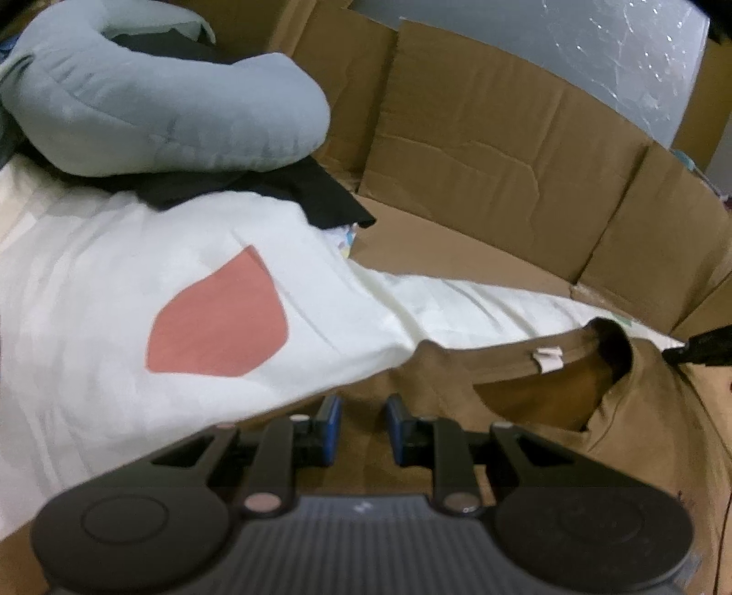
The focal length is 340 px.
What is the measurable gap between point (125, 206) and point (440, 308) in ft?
0.72

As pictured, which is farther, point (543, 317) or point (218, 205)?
point (543, 317)

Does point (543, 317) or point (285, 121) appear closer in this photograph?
point (285, 121)

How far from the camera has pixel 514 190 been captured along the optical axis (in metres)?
0.33

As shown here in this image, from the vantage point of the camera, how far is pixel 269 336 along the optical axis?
0.16m

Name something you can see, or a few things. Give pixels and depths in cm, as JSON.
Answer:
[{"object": "white sheet", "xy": [115, 275], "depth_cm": 12.8}, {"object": "brown T-shirt", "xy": [641, 458], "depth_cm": 17.7}, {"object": "grey-blue U-shaped pillow", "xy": [160, 105], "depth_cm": 12.9}]

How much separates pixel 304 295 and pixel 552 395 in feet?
0.56

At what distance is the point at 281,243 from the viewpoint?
176 mm

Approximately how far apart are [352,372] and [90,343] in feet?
0.43

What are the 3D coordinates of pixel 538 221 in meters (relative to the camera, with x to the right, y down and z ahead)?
(0.198, -0.113, 0.342)

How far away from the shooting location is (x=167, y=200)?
0.16 meters

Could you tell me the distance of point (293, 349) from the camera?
0.16m

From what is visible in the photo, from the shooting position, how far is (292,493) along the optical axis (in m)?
0.06

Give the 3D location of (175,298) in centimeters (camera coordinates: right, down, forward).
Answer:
(-8.6, -1.0, 13.6)

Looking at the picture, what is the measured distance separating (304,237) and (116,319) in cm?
11.3

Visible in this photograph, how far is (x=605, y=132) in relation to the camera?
9.69 inches

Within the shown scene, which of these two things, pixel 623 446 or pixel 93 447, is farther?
pixel 623 446

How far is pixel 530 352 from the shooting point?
21.9 centimetres
